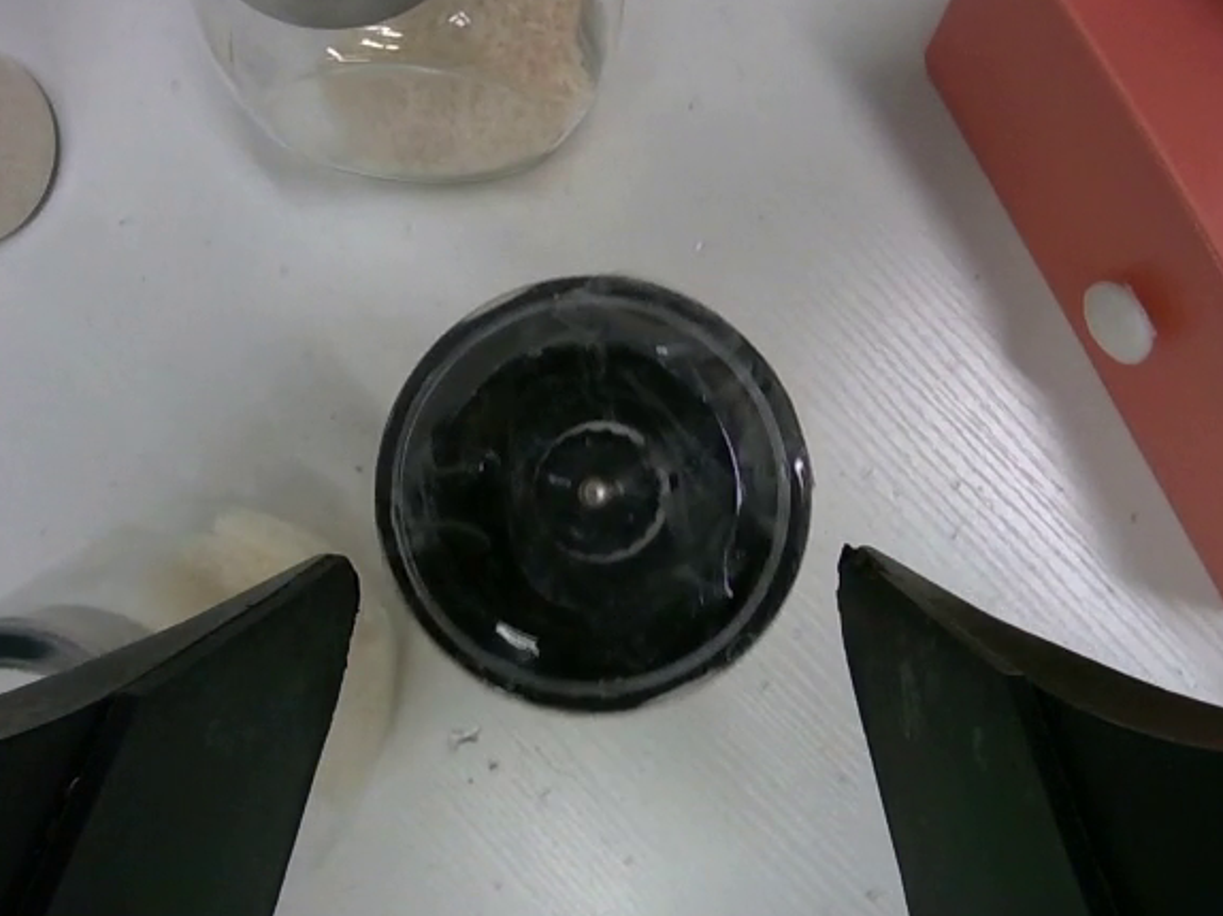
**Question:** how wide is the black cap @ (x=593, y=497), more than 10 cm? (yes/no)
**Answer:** no

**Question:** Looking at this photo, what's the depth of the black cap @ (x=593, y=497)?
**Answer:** 12.1 cm

